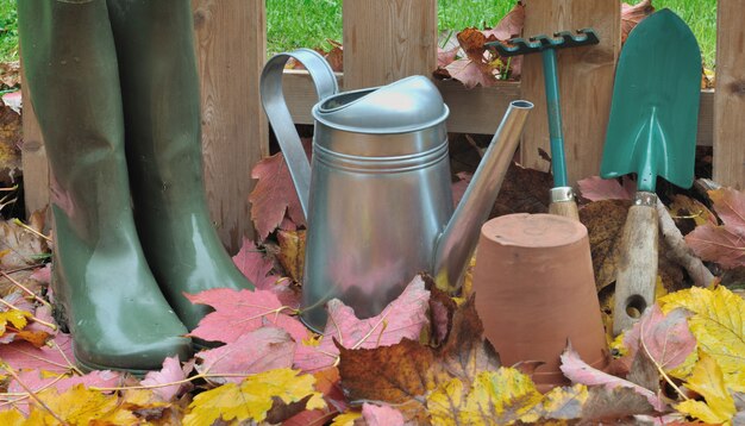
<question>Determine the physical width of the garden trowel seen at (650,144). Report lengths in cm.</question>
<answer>9 centimetres.</answer>
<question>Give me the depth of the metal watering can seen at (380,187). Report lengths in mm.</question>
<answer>1337 millimetres.</answer>
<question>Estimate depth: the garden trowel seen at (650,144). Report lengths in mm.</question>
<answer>1510 millimetres.</answer>
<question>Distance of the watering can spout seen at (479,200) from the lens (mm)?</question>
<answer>1323 millimetres.</answer>
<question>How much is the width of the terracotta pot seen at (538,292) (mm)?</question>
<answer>99 millimetres.</answer>
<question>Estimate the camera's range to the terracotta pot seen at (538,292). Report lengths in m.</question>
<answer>1.22 metres.</answer>
